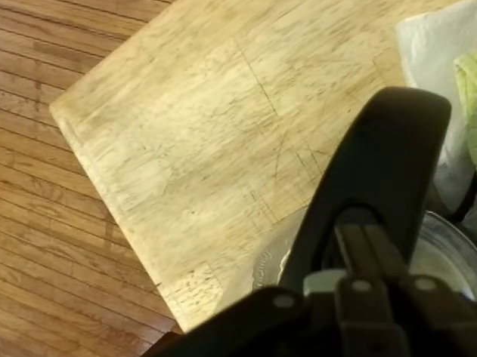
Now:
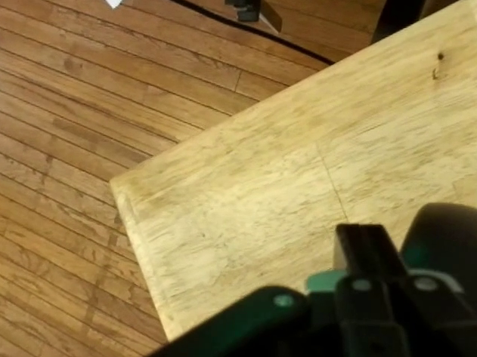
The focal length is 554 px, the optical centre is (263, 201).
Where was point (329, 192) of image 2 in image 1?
[255, 87]
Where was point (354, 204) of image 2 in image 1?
[280, 95]
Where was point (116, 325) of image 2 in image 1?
hidden
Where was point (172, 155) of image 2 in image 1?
[99, 71]
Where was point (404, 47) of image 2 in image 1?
out of view
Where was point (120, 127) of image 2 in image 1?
[100, 41]
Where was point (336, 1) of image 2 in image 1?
out of view
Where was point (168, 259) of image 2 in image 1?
[117, 176]
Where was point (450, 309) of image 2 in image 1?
on the gripper
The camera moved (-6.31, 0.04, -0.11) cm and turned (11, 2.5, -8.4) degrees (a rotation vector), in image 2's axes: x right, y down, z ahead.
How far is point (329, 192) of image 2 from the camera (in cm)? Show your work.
In image 1: (255, 87)
Lens distortion: small
Without the rotation = (255, 87) rotated by (-11, -2.5, 8.4) degrees = (240, 193)
Parallax in x = 240 - 329 = -89 px
Pixels from centre = 240 - 263 = -23 px
Depth = (focal length * move right - pixels from centre * move ahead) / parallax = (554 * (-6.31) - (-23) * (-0.11)) / (-89) = (-3495.74 - 2.53) / (-89) = -3498.27 / (-89) = 39.3 cm
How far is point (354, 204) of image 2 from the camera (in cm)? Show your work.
In image 1: (280, 95)
Lens distortion: small
Without the rotation = (280, 95) rotated by (-11, -2.5, 8.4) degrees = (263, 204)
Parallax in x = 263 - 354 = -91 px
Pixels from centre = 263 - 263 = 0 px
Depth = (focal length * move right - pixels from centre * move ahead) / parallax = (554 * (-6.31) - 0 * (-0.11)) / (-91) = (-3495.74 - 0) / (-91) = -3495.74 / (-91) = 38.4 cm
